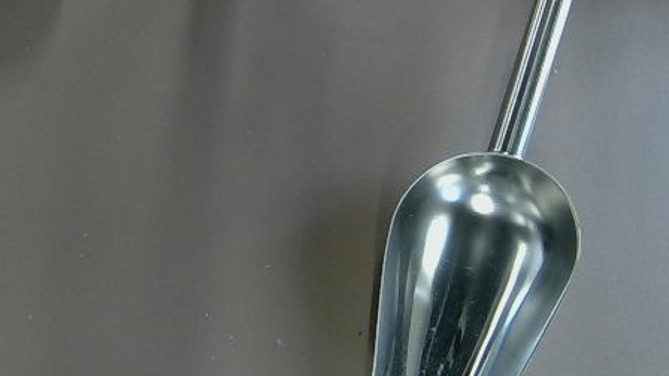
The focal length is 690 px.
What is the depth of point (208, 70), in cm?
40.5
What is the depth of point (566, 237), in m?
0.35
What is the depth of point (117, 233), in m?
0.39
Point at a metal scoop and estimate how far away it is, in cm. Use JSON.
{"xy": [483, 232], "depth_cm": 37.2}
